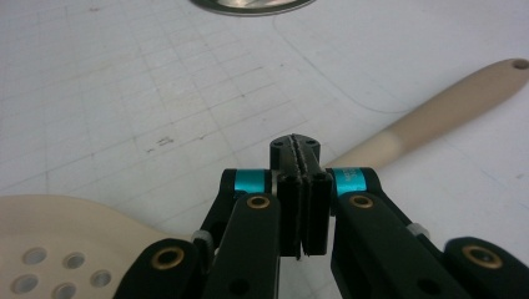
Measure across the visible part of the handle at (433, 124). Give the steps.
True size: about 2.1 cm
Endpoints: (422, 104), (439, 135)
Size in pixels = sqrt((439 - 422)^2 + (135 - 104)^2) = 35 px
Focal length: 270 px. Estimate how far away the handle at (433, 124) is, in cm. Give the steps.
Depth = focal length * true size / size in pixels = 270 * 2.1 / 35 = 16.2 cm
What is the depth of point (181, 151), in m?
0.150
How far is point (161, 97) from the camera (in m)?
0.176
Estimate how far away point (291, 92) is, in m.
0.174
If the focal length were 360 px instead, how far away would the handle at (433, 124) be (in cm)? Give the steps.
Depth = focal length * true size / size in pixels = 360 * 2.1 / 35 = 21.6 cm
